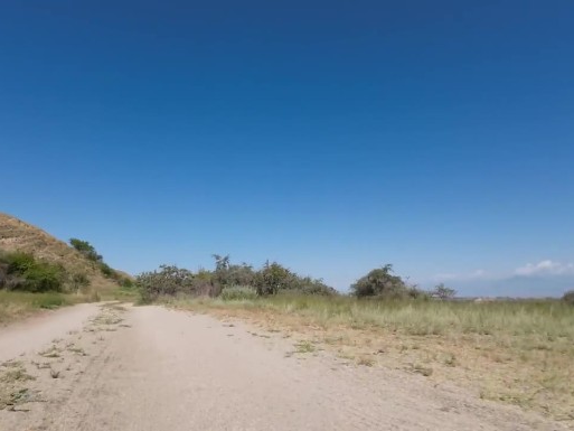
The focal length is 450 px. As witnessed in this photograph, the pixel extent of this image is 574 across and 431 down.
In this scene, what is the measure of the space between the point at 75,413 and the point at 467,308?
51.9 ft

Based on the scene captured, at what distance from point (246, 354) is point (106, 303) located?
30.3 m

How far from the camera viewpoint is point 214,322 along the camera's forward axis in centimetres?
1637

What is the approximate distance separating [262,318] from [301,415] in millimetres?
12654

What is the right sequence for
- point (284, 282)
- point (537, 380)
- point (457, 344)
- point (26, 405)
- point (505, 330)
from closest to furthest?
point (26, 405) → point (537, 380) → point (457, 344) → point (505, 330) → point (284, 282)

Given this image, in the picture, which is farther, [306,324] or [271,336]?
[306,324]

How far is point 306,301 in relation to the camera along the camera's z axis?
22.9 metres

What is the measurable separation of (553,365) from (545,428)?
3.91 meters

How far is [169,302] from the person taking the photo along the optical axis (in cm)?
3505

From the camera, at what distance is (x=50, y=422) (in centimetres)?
457

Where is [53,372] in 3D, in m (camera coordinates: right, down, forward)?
(-3.69, 2.47, 6.97)

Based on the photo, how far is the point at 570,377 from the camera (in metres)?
6.86

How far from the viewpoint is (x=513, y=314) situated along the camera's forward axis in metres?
15.5

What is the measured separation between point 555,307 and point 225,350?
1332 cm

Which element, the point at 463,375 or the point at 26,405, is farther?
the point at 463,375

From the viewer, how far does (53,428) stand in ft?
14.5

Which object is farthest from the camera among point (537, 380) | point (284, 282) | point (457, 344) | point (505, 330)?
point (284, 282)

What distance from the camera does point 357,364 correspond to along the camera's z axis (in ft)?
26.2

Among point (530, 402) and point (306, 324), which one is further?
point (306, 324)

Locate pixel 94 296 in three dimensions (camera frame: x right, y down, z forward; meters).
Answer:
(-20.44, 8.56, 47.11)

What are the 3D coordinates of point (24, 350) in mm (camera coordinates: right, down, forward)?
(-5612, 2890, 9421)

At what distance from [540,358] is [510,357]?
503mm

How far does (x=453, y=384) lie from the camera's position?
6.49 m
